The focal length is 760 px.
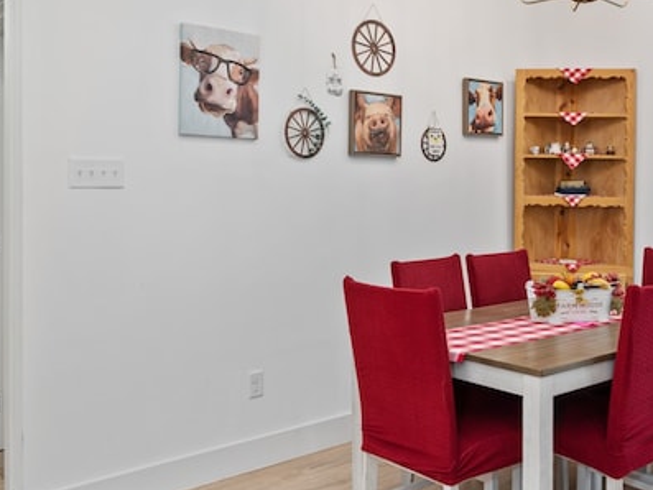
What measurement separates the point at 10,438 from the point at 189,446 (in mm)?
676

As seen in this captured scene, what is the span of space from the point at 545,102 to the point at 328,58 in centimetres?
160

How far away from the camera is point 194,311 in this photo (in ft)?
10.5

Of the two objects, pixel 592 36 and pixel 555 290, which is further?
pixel 592 36

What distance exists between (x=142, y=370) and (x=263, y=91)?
1287 mm

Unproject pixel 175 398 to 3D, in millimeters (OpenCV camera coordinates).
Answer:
(-606, 620, 3164)

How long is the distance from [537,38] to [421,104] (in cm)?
109

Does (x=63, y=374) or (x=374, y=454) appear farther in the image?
(x=63, y=374)

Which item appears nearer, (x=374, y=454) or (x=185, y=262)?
(x=374, y=454)

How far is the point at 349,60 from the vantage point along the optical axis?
3646mm

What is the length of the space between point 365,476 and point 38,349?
1.27m

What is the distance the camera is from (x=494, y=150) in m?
4.32

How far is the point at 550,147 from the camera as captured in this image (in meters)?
4.34

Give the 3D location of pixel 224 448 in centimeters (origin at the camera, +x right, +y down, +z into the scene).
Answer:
(-43, 86, 330)

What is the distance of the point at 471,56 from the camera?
4167mm

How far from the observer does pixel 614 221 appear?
14.3 feet

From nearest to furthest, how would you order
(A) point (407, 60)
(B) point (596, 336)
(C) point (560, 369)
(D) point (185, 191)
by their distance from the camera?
1. (C) point (560, 369)
2. (B) point (596, 336)
3. (D) point (185, 191)
4. (A) point (407, 60)

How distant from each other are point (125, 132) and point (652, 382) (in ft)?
6.86

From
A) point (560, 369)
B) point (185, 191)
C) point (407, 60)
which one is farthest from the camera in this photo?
point (407, 60)

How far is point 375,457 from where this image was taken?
2443mm

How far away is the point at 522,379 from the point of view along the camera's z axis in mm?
2107

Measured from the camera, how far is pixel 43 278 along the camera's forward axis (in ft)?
9.31

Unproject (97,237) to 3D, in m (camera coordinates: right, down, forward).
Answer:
(-0.86, -0.03, 2.95)
